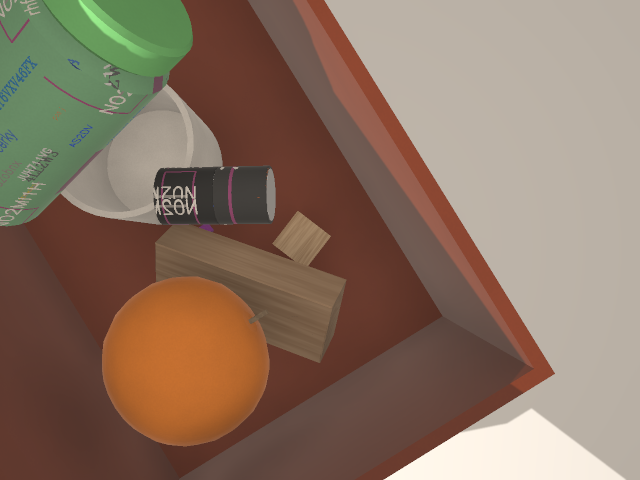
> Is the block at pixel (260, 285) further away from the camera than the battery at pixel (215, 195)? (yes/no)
yes
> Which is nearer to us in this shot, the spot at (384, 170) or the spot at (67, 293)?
the spot at (384, 170)
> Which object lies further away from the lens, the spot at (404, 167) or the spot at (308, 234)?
the spot at (308, 234)
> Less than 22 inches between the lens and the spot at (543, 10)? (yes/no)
yes
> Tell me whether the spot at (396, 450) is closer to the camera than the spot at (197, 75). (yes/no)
yes
